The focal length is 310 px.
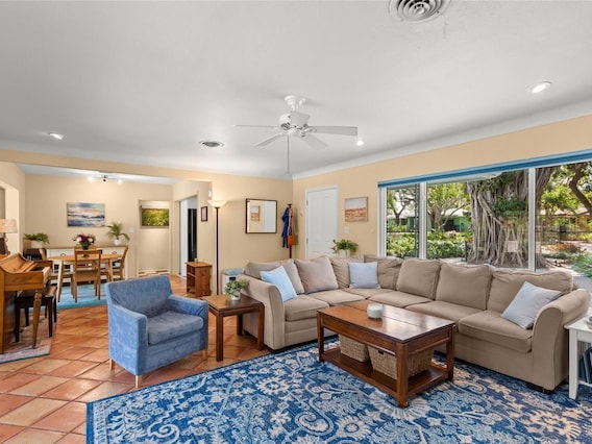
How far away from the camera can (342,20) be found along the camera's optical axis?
1.77 m

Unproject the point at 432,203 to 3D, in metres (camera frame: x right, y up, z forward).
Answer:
(1.94, 0.26, 4.39)

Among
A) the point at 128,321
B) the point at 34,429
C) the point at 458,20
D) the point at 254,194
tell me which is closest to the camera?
the point at 458,20

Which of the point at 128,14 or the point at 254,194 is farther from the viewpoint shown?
the point at 254,194

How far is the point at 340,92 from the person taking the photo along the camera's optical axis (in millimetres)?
2699

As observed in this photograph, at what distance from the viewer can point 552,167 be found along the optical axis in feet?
10.4

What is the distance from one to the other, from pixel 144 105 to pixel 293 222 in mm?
4146

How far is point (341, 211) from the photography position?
18.5 feet

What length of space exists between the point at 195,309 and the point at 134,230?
5.66 metres

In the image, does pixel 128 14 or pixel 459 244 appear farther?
pixel 459 244

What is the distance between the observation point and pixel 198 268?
5.93 m

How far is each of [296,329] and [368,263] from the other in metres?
1.66

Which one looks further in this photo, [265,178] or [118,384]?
[265,178]

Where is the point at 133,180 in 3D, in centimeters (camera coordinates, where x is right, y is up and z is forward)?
(-390, 100, 776)

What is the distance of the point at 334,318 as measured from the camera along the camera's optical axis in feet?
9.53

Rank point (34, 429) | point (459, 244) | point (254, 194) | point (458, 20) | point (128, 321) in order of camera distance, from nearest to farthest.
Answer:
1. point (458, 20)
2. point (34, 429)
3. point (128, 321)
4. point (459, 244)
5. point (254, 194)

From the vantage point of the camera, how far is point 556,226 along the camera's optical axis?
3161mm

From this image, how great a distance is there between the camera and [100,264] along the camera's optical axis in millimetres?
6108

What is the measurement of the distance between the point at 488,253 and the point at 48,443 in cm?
435

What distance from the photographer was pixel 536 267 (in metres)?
3.29

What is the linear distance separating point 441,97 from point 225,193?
4.34 m

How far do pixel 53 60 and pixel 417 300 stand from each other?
397cm

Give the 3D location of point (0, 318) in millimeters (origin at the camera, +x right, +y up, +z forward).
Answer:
(-2962, -969, 3280)
